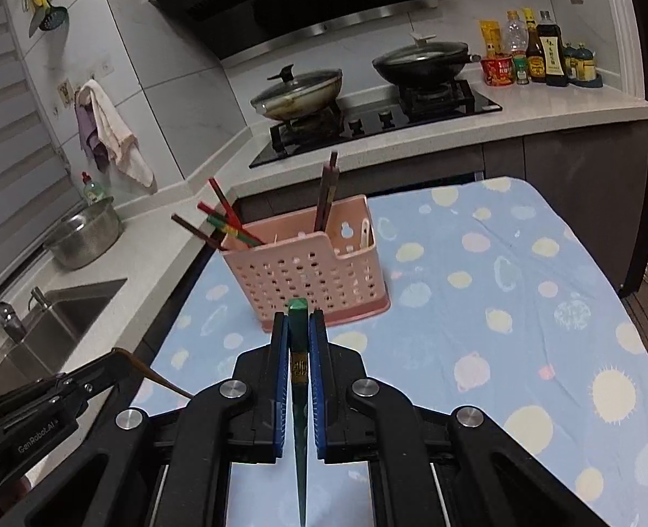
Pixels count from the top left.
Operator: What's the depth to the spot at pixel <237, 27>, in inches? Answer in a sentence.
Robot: The camera is separated from the spot at pixel <237, 27> by 38 in.
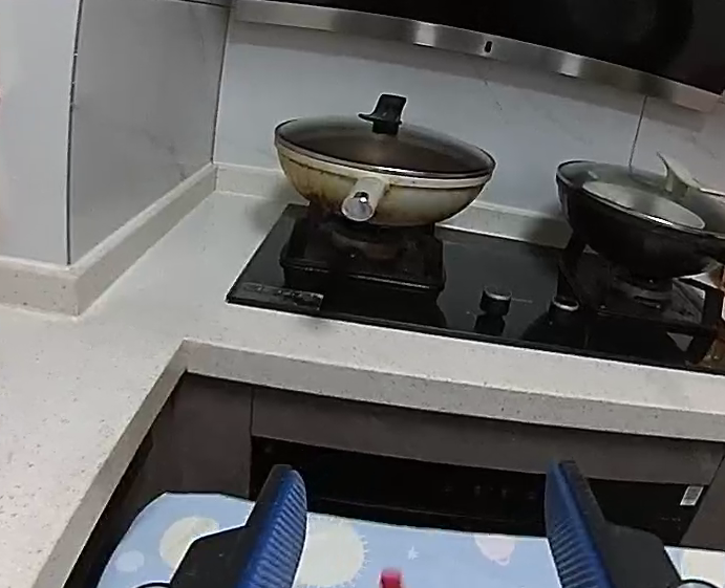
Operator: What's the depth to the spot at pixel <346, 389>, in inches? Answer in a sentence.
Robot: The camera is separated from the spot at pixel <346, 389> by 27 in.
